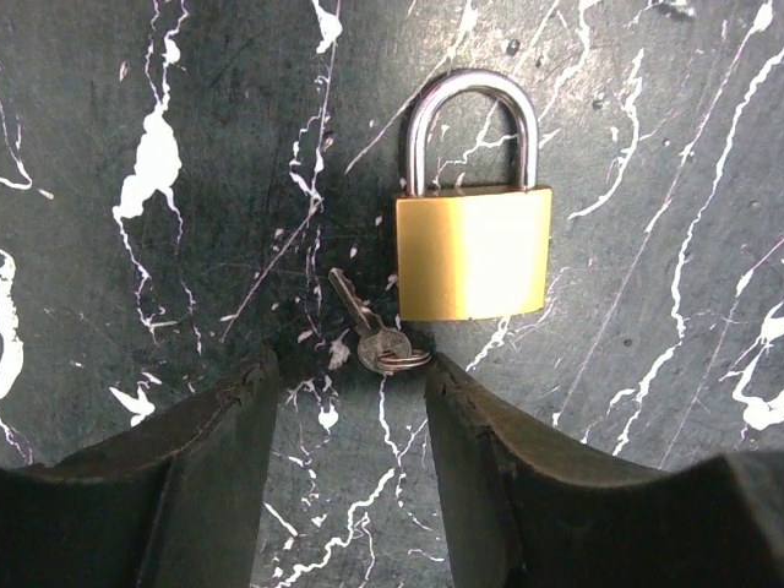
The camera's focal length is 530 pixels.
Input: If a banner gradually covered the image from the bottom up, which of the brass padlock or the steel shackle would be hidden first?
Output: The brass padlock.
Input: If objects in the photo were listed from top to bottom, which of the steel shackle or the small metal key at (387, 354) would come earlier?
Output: The steel shackle.
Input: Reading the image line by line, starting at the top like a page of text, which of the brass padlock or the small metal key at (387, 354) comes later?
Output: The small metal key.
